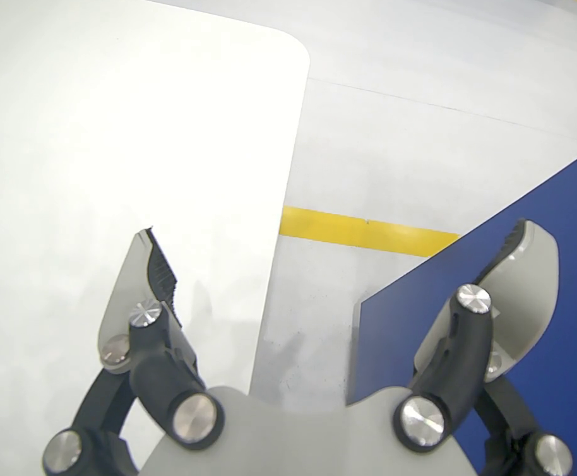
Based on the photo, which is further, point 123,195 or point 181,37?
point 181,37

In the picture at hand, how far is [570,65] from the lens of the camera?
4.667ft

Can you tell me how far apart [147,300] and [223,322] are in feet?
0.397

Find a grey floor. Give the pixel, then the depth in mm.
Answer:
(434, 48), 1337 mm

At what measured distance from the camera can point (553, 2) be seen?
1734 millimetres

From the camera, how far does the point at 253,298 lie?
0.718 ft

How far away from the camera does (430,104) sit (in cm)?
118.3

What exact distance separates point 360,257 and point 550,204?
0.702 m

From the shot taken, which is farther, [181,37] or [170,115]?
[181,37]

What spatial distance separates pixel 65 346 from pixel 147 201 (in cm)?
10.7

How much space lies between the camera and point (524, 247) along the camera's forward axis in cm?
7.8

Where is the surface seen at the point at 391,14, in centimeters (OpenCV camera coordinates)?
(52.7, -116.5, 141.9)

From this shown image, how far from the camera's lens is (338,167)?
103.2 cm

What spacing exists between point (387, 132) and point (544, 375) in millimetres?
1062

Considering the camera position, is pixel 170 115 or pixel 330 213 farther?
pixel 330 213

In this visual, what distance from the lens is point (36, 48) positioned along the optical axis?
0.974 ft

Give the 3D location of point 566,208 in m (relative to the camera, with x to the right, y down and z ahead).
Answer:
(0.222, -0.022, 0.208)

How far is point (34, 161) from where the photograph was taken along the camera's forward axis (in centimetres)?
24.8
